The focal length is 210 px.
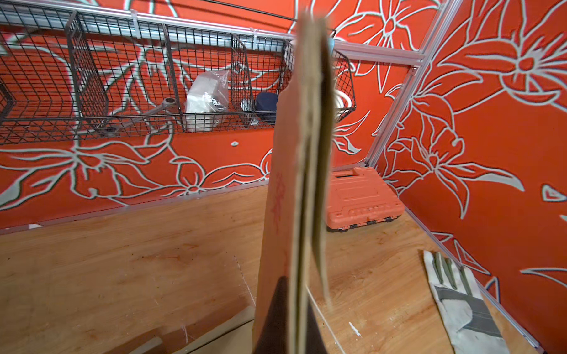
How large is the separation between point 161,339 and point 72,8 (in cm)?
48.1

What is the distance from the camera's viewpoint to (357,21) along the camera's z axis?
0.487 metres

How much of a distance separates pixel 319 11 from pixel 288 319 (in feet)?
1.737

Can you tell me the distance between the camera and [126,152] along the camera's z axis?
1.562 feet

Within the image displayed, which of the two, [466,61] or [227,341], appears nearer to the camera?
[227,341]

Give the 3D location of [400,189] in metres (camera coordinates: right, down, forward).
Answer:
(0.458, 0.045, 0.807)

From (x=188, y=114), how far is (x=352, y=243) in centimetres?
49.6

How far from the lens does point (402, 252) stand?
0.585m

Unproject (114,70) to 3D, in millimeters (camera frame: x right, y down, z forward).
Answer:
(-289, -172, 365)

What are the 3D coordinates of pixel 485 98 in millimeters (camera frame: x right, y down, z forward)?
(537, -196, 531)

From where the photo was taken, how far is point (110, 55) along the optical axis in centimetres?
34.7

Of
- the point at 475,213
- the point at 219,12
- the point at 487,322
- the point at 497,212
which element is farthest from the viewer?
the point at 475,213

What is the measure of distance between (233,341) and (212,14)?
21.16 inches

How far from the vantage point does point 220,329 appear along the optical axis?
0.400 metres

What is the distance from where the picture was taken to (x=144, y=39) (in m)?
0.350

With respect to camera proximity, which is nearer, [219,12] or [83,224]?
[219,12]

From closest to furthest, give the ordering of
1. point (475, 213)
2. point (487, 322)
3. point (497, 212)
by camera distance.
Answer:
point (487, 322)
point (497, 212)
point (475, 213)

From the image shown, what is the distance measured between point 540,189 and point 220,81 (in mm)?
751

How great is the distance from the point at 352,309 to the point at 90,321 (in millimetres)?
484

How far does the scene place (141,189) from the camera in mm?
549

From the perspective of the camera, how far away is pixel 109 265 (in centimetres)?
44.6

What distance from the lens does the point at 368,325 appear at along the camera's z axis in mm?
445

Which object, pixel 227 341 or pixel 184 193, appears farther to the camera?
pixel 184 193
